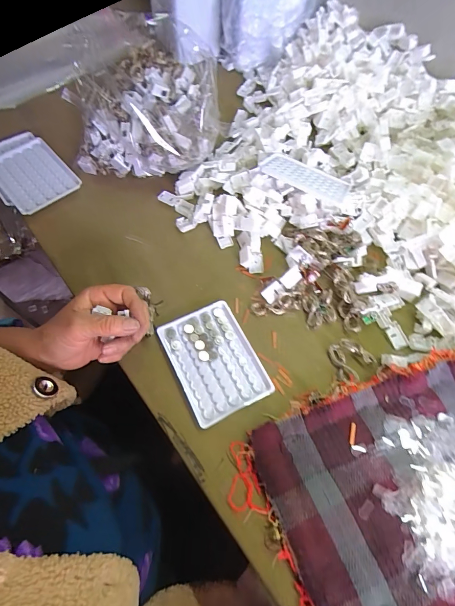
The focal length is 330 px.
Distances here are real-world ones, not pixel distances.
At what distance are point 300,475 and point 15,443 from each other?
26.7cm

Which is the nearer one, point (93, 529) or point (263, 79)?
point (93, 529)

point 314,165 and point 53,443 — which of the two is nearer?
point 53,443

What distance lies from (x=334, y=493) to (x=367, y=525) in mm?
41

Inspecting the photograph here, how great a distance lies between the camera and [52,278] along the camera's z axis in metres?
1.085

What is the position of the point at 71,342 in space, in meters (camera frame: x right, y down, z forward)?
(-0.153, 0.038, 0.319)

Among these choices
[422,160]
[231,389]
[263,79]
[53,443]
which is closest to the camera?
[53,443]

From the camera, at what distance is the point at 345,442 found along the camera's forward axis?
0.343 m

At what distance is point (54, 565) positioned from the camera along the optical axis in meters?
0.226

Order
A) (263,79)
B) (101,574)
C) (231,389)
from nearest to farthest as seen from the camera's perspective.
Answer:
(101,574) < (231,389) < (263,79)

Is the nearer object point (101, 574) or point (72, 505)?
point (101, 574)

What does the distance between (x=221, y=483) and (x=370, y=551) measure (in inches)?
5.95

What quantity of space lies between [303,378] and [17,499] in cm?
29.4

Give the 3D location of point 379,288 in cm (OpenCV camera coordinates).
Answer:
(20.1, -1.9, 43.1)

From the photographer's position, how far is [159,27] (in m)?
0.566

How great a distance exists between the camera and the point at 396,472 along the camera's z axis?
0.331 metres

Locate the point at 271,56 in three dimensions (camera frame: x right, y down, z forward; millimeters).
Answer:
(81, -458, 606)

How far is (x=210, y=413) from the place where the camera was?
0.358 m

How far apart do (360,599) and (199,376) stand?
24.8 centimetres

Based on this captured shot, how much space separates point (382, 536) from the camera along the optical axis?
309 mm

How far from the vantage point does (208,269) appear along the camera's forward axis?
0.451 meters

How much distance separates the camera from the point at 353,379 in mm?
378

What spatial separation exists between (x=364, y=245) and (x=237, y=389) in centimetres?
27.0
